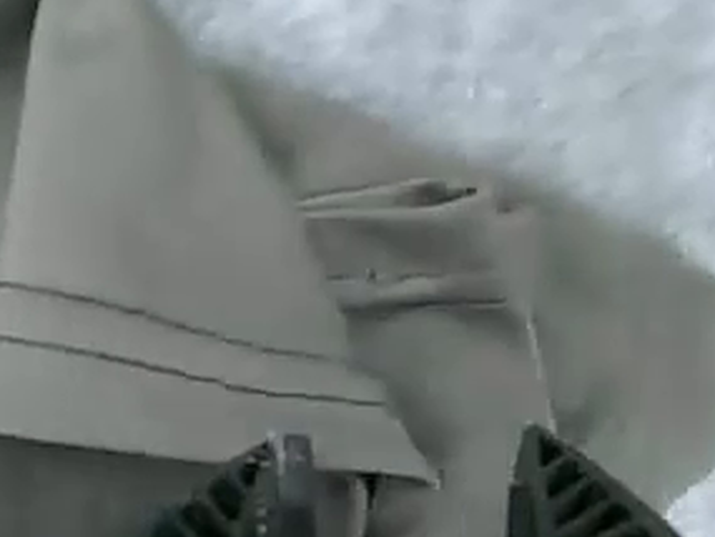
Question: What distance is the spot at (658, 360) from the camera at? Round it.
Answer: 22 cm.

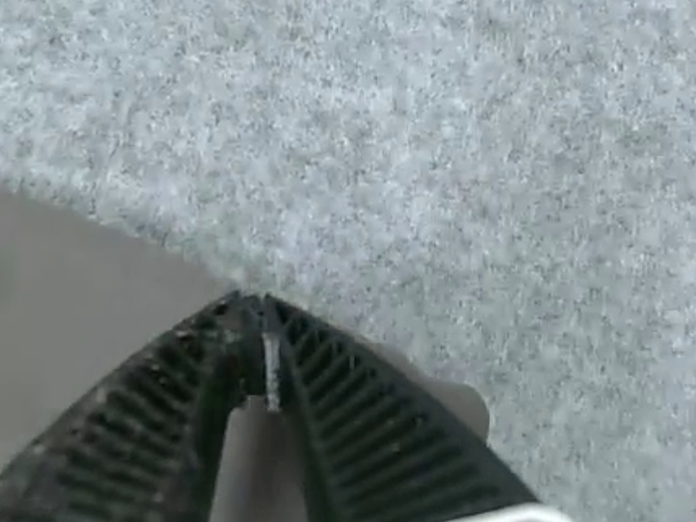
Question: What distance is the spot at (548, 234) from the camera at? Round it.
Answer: 20 cm.

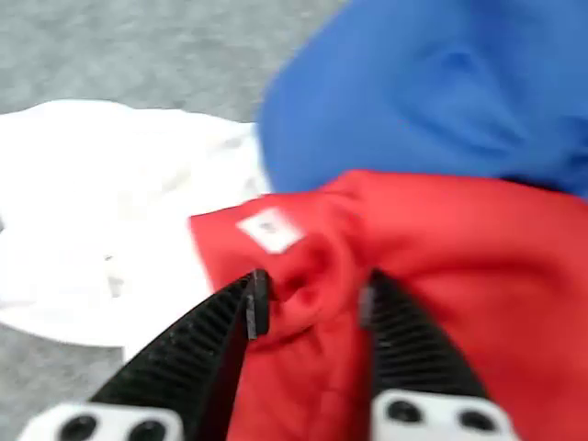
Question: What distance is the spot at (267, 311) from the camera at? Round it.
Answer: 12 cm.

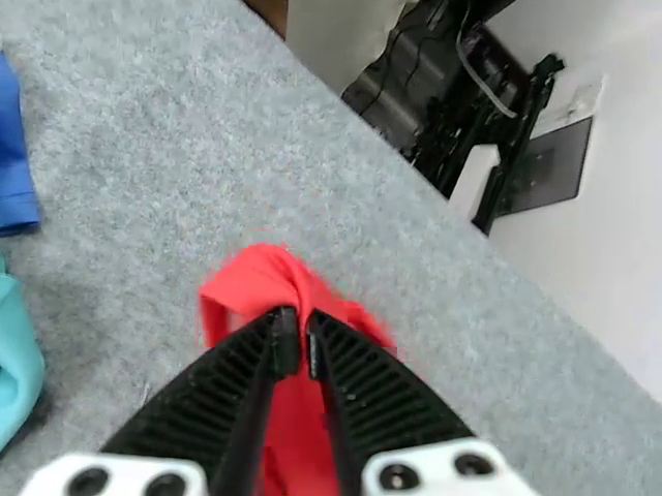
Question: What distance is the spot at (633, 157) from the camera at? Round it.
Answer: 78 cm.

